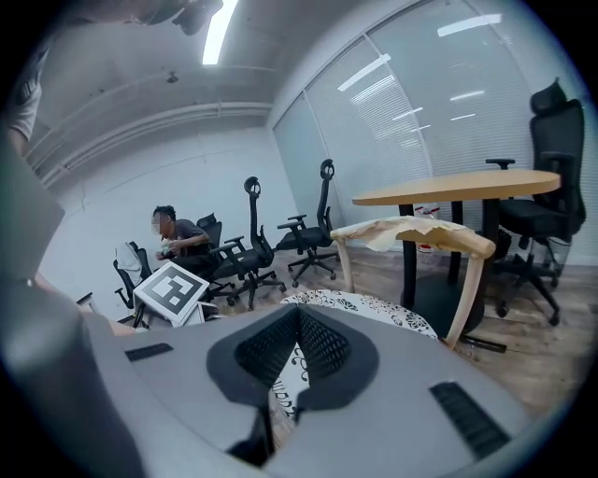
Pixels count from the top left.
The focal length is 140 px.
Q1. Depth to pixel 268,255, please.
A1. Estimated at 126.3 centimeters.

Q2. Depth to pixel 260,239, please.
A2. Estimated at 129.5 centimeters.

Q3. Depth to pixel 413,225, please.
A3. Estimated at 24.9 centimeters.

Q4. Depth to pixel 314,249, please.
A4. Estimated at 149.8 centimeters.

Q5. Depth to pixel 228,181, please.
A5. Estimated at 216.4 centimeters.

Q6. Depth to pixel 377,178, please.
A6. Estimated at 129.5 centimeters.

